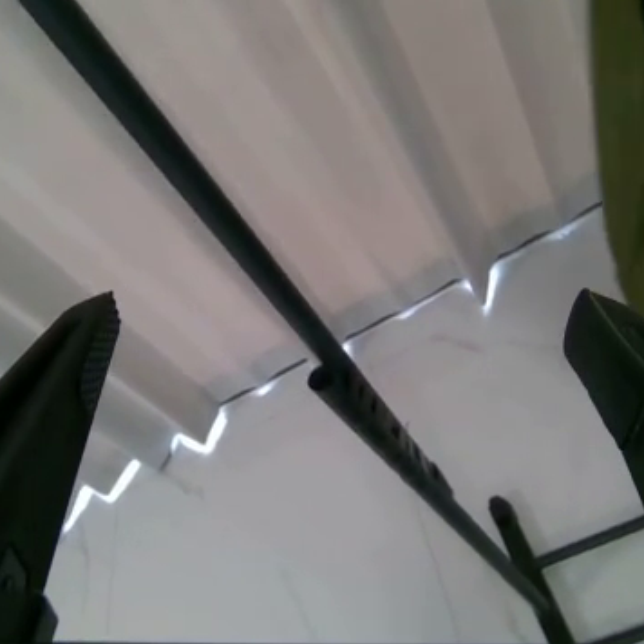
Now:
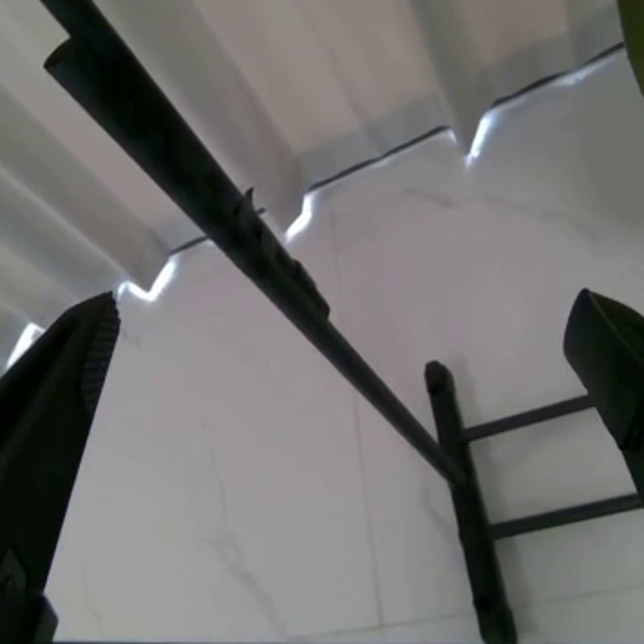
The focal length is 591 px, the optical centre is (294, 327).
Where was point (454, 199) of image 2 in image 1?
[480, 343]
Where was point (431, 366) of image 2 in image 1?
[494, 500]
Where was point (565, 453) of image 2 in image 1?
[630, 571]
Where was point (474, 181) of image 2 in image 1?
[494, 327]
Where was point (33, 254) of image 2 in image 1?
[101, 422]
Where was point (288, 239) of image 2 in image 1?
hidden
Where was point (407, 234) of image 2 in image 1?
[444, 377]
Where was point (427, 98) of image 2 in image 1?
[443, 260]
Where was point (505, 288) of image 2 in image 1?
[543, 422]
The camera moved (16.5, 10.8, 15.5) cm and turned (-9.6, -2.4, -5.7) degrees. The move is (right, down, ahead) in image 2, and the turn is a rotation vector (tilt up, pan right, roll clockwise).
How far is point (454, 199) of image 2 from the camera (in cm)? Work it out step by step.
In image 1: (480, 343)
Lens distortion: small
Corrected for the turn = (480, 343) rotated by (9.6, 2.4, 5.7) degrees = (511, 263)
Disparity in y = 263 − 199 = 64 px
Pixels from centre = 263 − 327 = -64 px
Depth = (focal length × move down − pixels from centre × move ahead) ÷ disparity = (591 × 10.8 − (-64) × 15.5) ÷ 64 = (6382.8 − (-992)) ÷ 64 = 7374.8 ÷ 64 = 115.2 cm
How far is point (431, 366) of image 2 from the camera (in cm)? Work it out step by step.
In image 1: (494, 500)
Lens distortion: small
Corrected for the turn = (494, 500) rotated by (9.6, 2.4, 5.7) degrees = (501, 418)
Disparity in x = 501 − 431 = 70 px
Pixels from centre = 501 − 294 = 207 px
Depth = (focal length × move right − pixels from centre × move ahead) ÷ disparity = (591 × 16.5 − 207 × 15.5) ÷ 70 = (9751.5 − 3208.5) ÷ 70 = 6543 ÷ 70 = 93.5 cm
